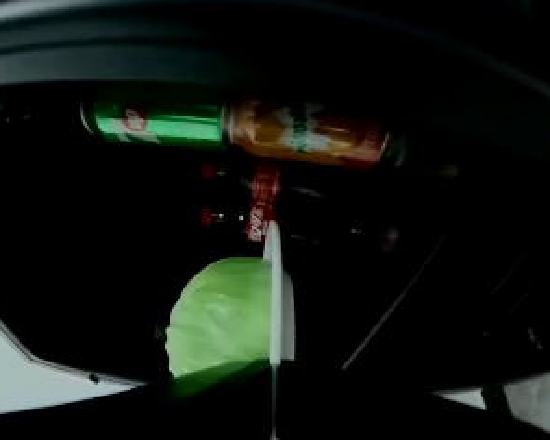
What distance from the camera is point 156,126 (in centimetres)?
14.7

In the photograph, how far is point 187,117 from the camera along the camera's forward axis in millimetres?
145

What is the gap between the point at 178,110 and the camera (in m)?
0.143

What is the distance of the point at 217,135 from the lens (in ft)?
0.490

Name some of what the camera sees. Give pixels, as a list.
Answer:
- cabbage [217, 315]
- plate [276, 287]

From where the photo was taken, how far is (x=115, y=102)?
0.141 m

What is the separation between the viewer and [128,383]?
265mm

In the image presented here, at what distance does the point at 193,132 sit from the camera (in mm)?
149
